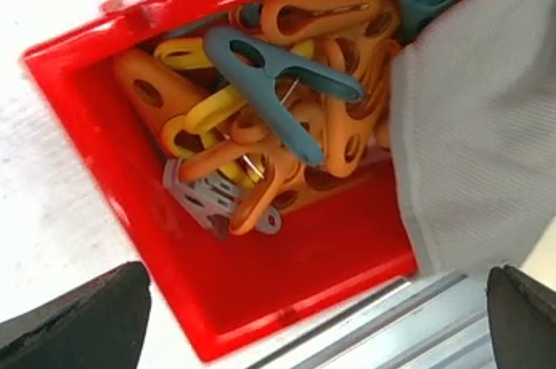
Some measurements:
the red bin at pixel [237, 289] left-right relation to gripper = left
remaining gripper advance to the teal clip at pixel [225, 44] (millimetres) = 93
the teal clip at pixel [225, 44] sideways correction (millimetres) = 35 to the left
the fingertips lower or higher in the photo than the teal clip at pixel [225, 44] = lower
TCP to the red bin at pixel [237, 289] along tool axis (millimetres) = 44
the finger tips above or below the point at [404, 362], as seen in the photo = above
